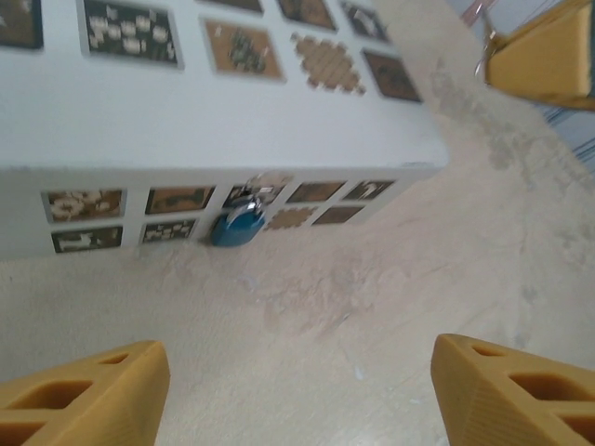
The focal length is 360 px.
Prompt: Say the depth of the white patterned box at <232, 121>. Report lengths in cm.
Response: 15.3

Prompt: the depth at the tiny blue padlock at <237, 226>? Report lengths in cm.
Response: 19.2

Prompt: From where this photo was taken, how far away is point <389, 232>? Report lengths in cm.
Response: 28.7

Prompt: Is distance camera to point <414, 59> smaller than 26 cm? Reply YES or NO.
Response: NO.

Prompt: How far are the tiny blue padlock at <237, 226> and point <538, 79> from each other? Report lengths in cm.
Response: 15.8

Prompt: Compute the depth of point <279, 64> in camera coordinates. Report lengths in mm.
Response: 184

